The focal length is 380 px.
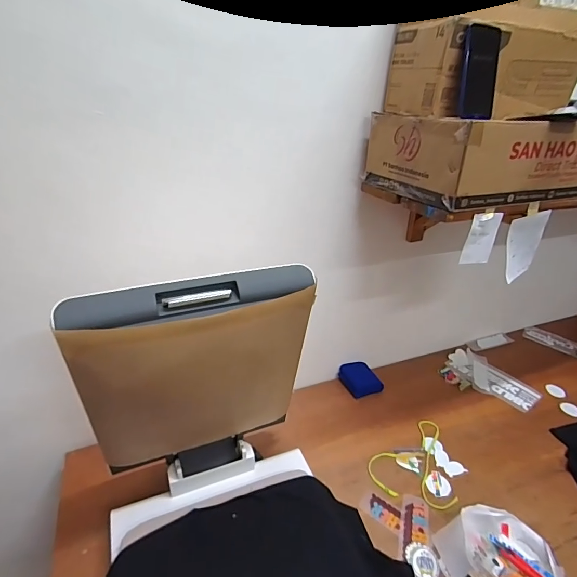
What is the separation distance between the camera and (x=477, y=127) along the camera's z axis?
642mm

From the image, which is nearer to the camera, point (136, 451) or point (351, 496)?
point (136, 451)

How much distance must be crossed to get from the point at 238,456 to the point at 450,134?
79.7 cm

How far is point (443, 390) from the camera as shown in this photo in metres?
1.220

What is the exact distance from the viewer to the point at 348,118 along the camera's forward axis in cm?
92.1

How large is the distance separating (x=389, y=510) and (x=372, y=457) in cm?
14.5

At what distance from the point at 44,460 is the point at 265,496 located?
1.278m

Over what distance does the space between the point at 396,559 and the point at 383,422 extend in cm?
36.0

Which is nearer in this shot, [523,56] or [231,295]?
[231,295]

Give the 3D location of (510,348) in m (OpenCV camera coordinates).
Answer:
(0.821, 0.220, 1.408)

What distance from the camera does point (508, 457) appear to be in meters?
1.009

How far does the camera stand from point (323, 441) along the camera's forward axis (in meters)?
1.030

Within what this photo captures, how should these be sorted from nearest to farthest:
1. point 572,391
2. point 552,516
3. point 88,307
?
point 88,307
point 552,516
point 572,391

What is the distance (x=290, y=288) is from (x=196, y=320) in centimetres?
17.4

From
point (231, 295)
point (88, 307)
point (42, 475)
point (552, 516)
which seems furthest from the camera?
point (42, 475)

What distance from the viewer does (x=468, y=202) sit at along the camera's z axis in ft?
2.309

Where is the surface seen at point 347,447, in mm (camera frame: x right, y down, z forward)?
(158, 425, 1019)

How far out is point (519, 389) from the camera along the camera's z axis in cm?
122.6

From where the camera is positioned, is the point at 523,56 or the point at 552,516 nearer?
the point at 523,56

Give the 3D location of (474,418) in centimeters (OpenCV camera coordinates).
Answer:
(54.6, 38.3, 111.9)

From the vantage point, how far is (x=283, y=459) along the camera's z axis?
0.882 metres

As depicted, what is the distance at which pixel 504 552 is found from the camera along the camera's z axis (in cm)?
78.1

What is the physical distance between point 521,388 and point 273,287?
1018mm
